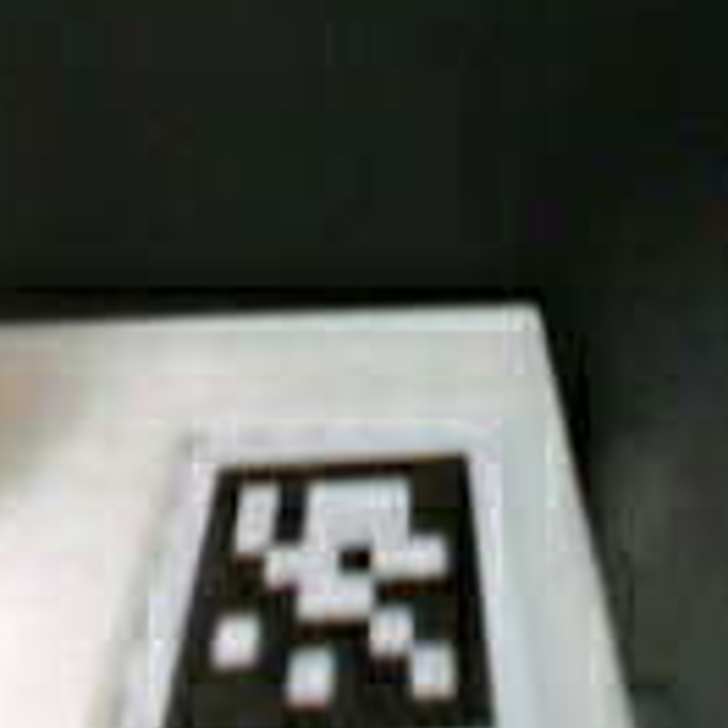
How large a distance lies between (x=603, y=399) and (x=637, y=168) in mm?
14

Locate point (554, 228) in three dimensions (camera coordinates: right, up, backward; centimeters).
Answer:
(1.9, 0.8, -8.5)

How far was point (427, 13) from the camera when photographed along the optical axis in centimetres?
8.1

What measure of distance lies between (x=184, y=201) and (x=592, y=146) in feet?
0.131

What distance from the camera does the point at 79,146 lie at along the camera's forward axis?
0.281ft

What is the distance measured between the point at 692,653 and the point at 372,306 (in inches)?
1.64

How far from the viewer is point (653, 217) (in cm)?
8.4

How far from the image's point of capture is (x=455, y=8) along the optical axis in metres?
0.080

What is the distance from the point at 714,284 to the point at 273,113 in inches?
1.76

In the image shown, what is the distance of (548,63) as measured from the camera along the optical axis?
0.266ft

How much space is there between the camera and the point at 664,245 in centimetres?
8.5

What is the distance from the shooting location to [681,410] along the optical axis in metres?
0.089

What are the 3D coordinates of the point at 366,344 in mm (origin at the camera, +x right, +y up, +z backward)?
(0, 1, -82)

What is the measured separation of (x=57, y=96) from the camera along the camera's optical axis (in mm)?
85

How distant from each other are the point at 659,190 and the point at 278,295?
0.038 meters

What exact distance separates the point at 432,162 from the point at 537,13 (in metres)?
0.013

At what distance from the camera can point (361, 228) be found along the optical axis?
0.086m

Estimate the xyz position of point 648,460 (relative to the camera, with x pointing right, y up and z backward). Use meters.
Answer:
(0.030, -0.006, -0.090)
